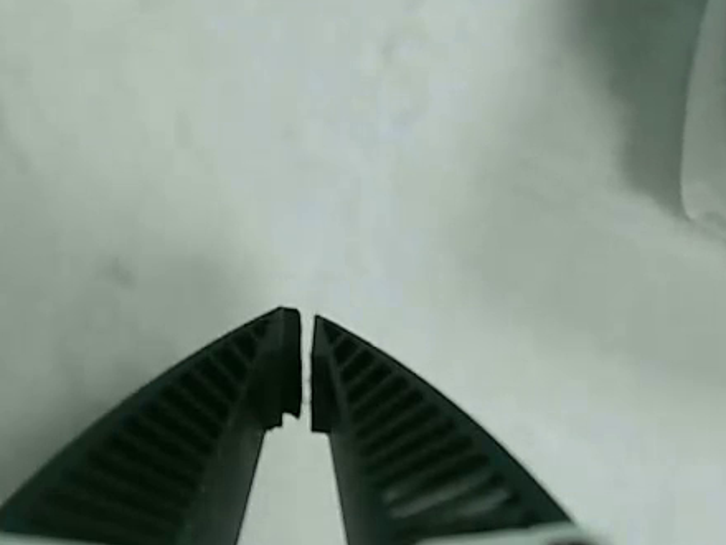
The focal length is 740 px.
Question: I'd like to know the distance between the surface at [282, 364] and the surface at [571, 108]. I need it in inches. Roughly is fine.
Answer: 4

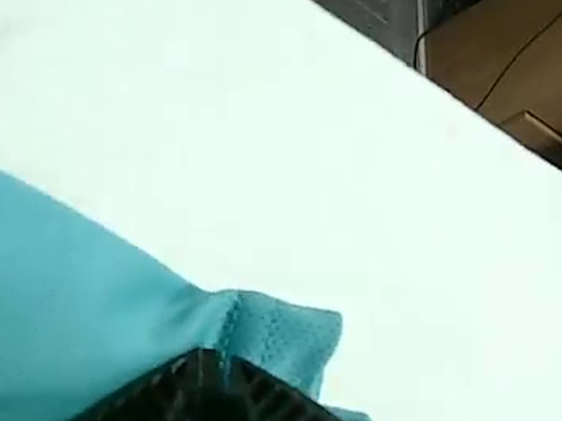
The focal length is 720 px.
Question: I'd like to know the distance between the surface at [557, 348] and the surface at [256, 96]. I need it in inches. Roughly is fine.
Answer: 7

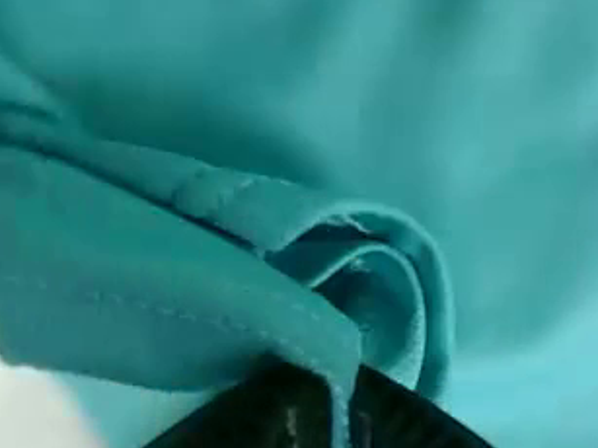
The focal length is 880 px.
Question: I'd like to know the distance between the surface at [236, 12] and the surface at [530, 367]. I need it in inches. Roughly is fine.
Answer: 3

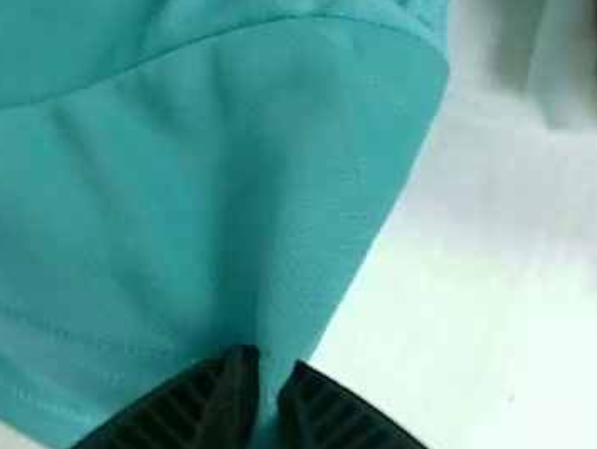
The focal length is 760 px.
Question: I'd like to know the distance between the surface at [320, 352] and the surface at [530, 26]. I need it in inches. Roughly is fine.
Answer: 5

